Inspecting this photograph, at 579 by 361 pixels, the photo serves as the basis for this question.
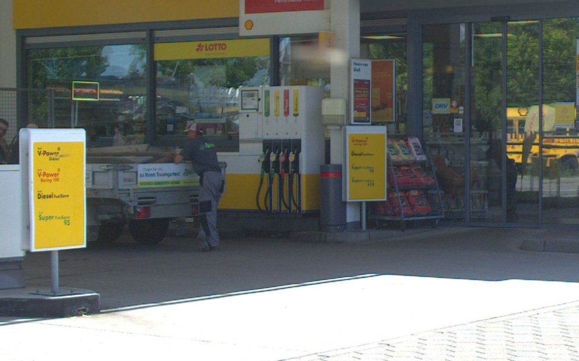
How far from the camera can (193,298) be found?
1569 centimetres

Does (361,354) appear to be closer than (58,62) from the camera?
Yes

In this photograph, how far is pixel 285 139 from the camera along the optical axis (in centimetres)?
2365

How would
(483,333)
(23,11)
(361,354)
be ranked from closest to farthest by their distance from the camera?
(361,354) → (483,333) → (23,11)

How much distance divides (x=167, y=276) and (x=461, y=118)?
1171 centimetres

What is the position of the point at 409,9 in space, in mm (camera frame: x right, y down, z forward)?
(1665, -2373, 24128)

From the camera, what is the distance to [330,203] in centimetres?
2354

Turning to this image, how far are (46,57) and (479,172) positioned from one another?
7.52m

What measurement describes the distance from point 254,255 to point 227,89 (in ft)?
20.0

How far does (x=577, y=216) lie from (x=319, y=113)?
146 inches

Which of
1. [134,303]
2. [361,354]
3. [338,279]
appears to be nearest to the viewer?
[361,354]

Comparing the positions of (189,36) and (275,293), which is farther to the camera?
(189,36)

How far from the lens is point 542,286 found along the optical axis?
16.6m

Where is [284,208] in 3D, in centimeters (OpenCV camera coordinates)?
(-7, 38, 2373)

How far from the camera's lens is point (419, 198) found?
76.4ft

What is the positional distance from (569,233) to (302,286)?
6.19m

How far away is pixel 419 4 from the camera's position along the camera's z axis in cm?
2395

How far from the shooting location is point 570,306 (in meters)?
14.8

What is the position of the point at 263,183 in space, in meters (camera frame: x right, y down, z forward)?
(-0.36, 0.04, 23.96)

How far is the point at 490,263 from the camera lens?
1899 centimetres

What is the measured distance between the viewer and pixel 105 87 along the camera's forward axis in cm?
2989

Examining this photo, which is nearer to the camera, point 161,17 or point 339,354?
point 339,354

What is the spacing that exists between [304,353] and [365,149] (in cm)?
1095
